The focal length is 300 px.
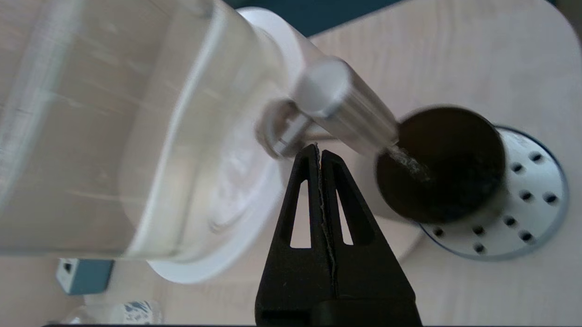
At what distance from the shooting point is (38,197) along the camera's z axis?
0.376ft

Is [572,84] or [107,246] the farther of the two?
[572,84]

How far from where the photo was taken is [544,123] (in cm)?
28.3

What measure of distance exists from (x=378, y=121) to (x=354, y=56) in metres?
0.362

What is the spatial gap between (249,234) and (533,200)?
22.3cm

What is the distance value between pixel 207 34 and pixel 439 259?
0.298m

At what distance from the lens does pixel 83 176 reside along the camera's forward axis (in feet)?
0.413

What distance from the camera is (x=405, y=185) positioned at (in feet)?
0.654

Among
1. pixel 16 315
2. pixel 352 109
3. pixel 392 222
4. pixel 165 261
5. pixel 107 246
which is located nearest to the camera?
pixel 352 109

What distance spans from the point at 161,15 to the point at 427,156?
0.556ft

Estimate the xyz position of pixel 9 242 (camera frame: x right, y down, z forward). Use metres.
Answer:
(-0.108, 0.030, 0.114)

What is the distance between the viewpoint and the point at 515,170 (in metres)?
0.249

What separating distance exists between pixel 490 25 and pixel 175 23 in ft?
1.141

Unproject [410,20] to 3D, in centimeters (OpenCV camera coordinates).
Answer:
(15.8, -19.0, 40.6)

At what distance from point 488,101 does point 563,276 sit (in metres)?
0.174

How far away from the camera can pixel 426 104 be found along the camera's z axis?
1.196ft

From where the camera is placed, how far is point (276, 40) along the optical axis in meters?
0.200

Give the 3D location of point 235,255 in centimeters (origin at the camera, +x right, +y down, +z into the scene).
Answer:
(-3.1, 5.1, 16.5)

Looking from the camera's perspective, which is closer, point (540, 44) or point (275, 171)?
point (275, 171)

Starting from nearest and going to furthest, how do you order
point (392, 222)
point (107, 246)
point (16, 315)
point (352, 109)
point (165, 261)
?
point (352, 109), point (107, 246), point (165, 261), point (392, 222), point (16, 315)

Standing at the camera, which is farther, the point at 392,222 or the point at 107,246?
the point at 392,222

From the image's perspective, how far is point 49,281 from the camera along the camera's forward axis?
931 millimetres

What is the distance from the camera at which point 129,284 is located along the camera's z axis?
74.3 centimetres
